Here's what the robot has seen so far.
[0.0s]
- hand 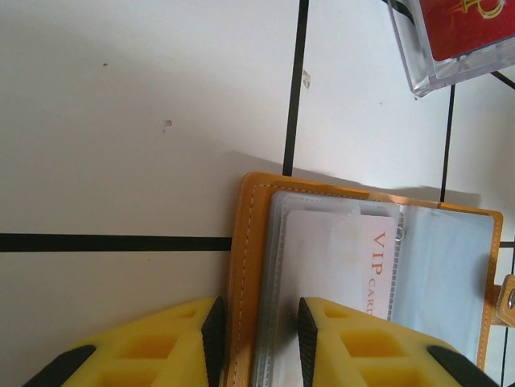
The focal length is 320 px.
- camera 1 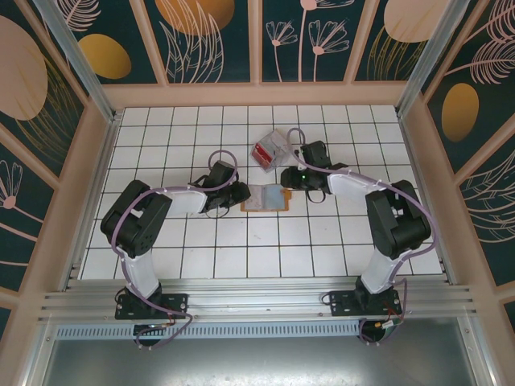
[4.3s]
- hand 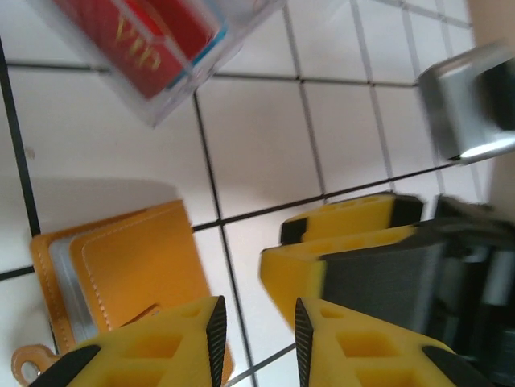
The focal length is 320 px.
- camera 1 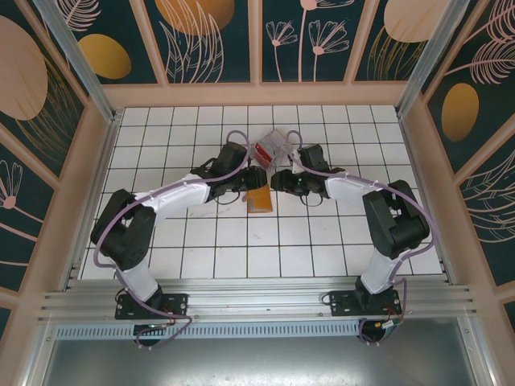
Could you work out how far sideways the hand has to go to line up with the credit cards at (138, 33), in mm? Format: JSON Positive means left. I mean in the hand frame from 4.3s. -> {"left_mm": 61}
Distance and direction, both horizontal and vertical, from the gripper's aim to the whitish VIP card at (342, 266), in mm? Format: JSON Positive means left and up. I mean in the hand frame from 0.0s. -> {"left_mm": -28, "up_mm": 3}
